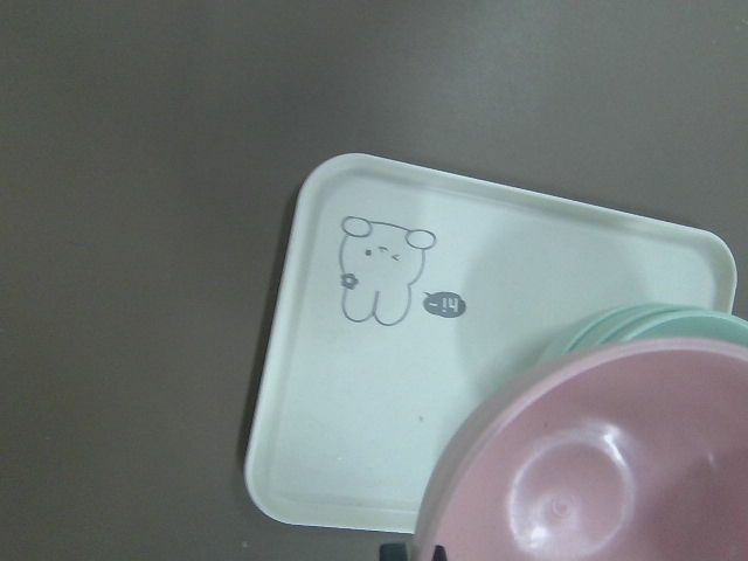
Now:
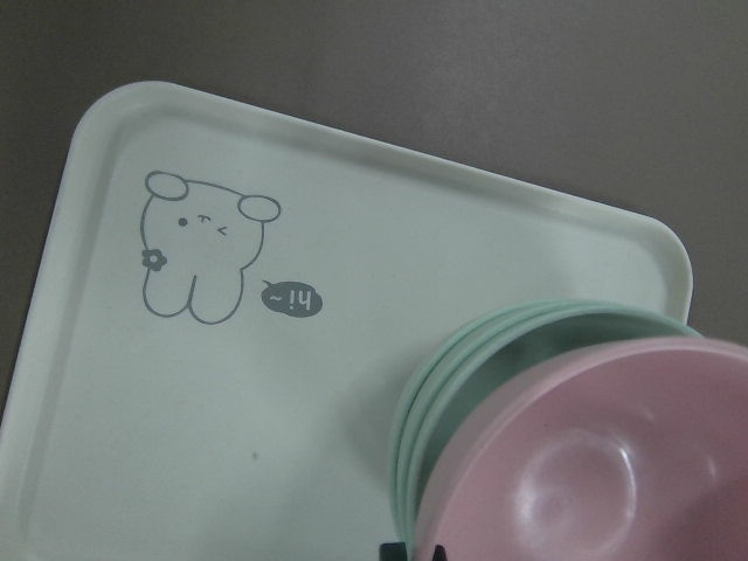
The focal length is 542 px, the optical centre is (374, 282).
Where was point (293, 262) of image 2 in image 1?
[445, 278]
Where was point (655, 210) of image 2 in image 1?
[708, 225]
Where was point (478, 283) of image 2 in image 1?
[577, 287]
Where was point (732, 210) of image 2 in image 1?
out of view
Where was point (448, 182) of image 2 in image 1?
[554, 212]
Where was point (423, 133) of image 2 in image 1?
[535, 176]
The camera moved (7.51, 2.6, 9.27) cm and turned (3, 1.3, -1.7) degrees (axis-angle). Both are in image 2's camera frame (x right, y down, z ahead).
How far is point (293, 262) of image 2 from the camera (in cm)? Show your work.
Same point in image 1: (445, 278)
Lens distortion: small
Corrected for the turn = (445, 278) rotated by (-3, -1.3, 1.7) degrees = (432, 308)
Shift in x = 432 − 293 = 139 px
Pixels from centre = 432 − 374 = 58 px
Depth = (focal length × move right − pixels from centre × move ahead) / shift = (542 × 7.51 − 58 × 9.27) / 139 = (4070.42 − 537.66) / 139 = 3532.76 / 139 = 25.4 cm
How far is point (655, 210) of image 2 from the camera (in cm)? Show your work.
Same point in image 1: (708, 225)
Lens distortion: small
Corrected for the turn = (708, 225) rotated by (-3, -1.3, 1.7) degrees = (691, 264)
Shift in y = 264 − 210 = 54 px
Pixels from centre = 264 − 282 = -18 px
Depth = (focal length × move down − pixels from centre × move ahead) / shift = (542 × 2.6 − (-18) × 9.27) / 54 = (1409.2 − (-166.86)) / 54 = 1576.06 / 54 = 29.2 cm
